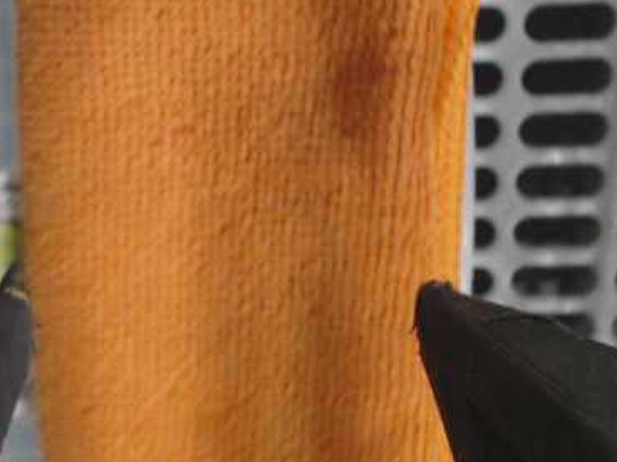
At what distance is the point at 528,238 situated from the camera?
283 millimetres

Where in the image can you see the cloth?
(233,256)

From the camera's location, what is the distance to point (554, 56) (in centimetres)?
27.2

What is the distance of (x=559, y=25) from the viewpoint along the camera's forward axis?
27.0 centimetres

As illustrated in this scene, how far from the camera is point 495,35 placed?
0.882ft
